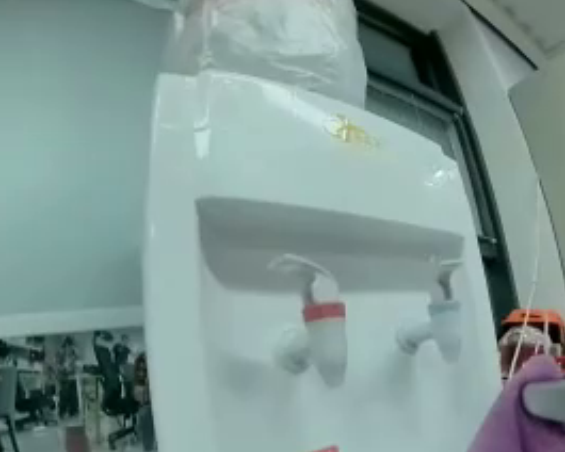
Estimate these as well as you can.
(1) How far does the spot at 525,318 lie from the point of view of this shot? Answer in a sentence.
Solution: It's 102.5 cm away.
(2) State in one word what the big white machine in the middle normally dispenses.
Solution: Water
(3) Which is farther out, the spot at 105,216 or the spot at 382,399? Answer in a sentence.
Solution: The spot at 105,216 is the more distant one.
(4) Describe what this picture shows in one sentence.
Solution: A white water dispenser with two taps, one marked with a red band, stands in an office-like room with chairs in the background and something purple at the lower right.
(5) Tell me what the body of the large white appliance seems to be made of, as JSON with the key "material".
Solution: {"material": "plastic"}
